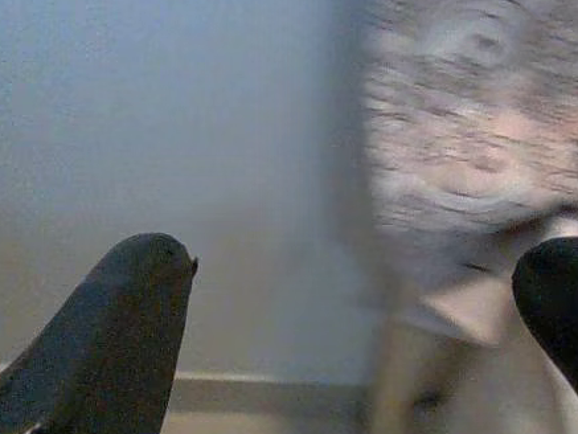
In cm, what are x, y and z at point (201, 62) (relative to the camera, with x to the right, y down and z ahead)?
(-8.5, -15.2, 53.4)

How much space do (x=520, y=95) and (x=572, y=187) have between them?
72 millimetres

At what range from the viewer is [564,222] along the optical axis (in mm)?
356

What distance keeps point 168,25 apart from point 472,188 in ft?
1.072

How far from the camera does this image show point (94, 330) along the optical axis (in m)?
0.071

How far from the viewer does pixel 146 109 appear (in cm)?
57.1

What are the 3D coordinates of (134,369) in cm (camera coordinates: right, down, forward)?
(-2.2, 2.1, 7.8)

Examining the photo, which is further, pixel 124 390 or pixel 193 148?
pixel 193 148

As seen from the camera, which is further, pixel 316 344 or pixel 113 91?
pixel 316 344

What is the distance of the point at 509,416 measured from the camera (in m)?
0.397

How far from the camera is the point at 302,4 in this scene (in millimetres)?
490

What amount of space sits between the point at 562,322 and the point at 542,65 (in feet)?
1.040

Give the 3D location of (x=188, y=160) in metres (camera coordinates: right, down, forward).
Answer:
(-0.111, -0.063, 0.607)

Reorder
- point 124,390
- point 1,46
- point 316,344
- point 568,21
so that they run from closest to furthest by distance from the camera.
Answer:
point 124,390 < point 568,21 < point 1,46 < point 316,344

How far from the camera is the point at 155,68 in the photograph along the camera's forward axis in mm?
542

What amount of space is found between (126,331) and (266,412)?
88.2cm

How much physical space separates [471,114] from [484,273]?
0.410ft

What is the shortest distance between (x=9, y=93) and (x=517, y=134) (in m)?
0.495

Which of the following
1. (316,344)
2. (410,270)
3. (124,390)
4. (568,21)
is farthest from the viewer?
(316,344)

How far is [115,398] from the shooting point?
0.071 m

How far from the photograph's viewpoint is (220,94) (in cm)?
55.4

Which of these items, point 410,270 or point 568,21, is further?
point 410,270

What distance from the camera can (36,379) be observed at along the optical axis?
6.4 centimetres
